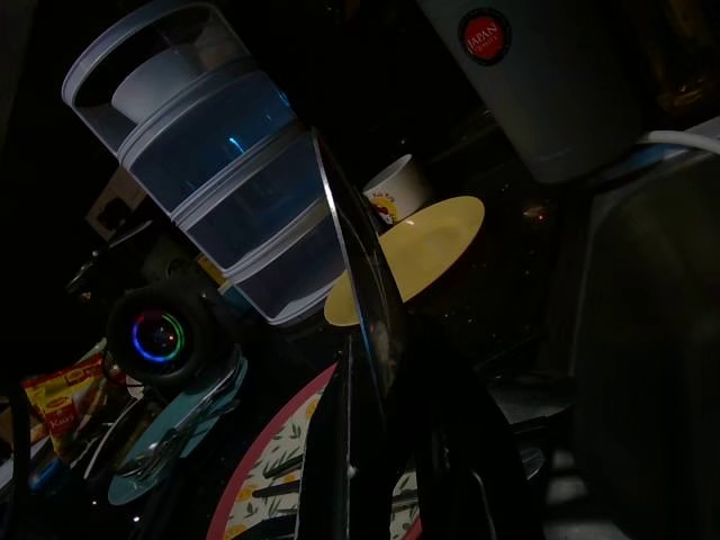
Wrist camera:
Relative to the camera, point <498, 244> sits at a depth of 42.4 cm.
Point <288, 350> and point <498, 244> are 29.0 cm apart.
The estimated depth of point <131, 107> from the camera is 55.3 cm.
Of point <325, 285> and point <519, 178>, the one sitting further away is point <325, 285>.
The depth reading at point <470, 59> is 40.6 cm.
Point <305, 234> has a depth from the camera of 58.1 cm.
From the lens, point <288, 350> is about 56.6 cm away.
